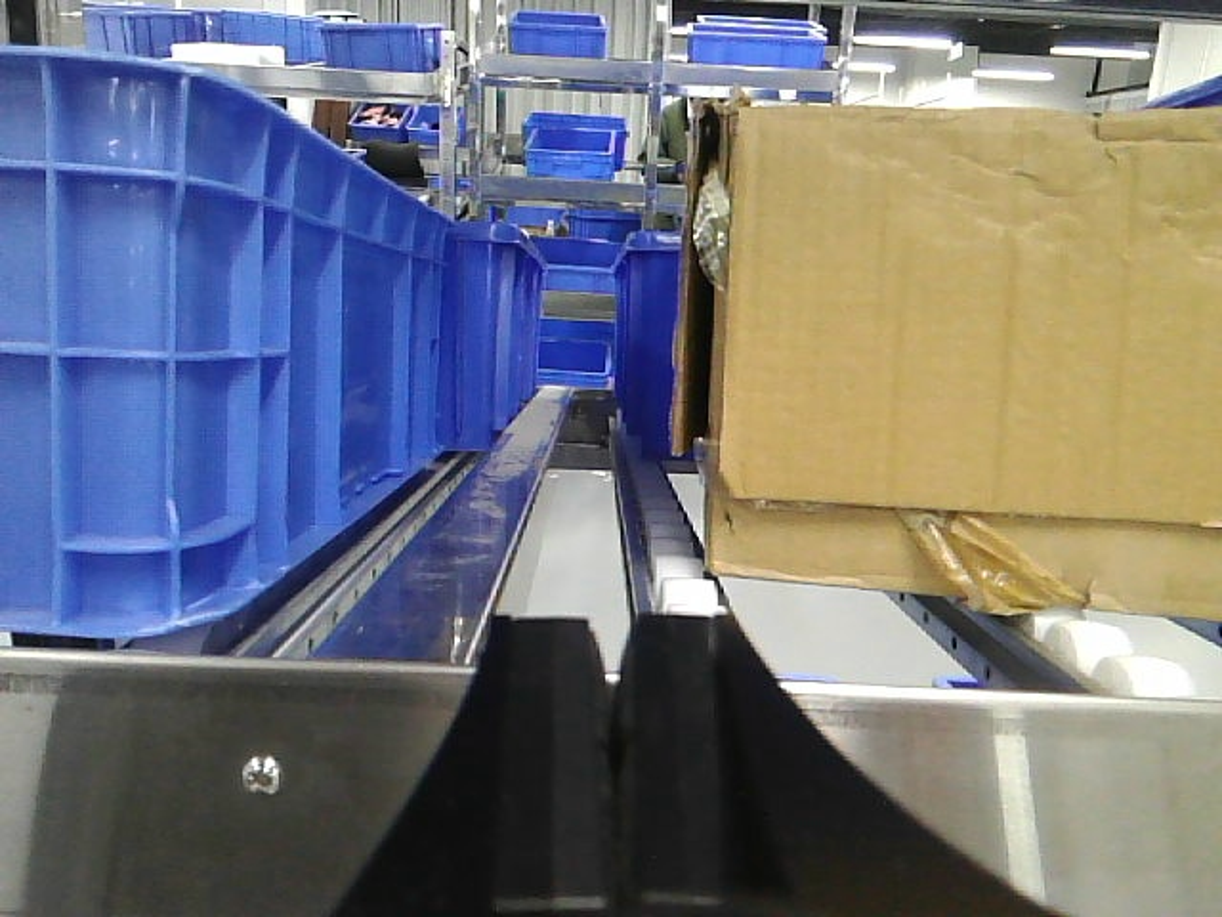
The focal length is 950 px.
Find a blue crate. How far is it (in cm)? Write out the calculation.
Position in the image: (212, 344)
Edges: (225, 81), (225, 614)
Size in pixels = 614 - 81 = 533 px
Real size ≈ 16.1 cm
Distance = focal length · real size / size in pixels = 950 · 16.1 / 533 = 28.7 cm
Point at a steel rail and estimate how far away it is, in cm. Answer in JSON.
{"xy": [251, 784], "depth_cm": 21.9}
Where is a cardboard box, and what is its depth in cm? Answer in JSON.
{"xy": [974, 308], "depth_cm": 37.8}
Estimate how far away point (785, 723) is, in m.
0.091
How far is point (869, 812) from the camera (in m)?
0.078
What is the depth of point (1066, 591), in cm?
38.6
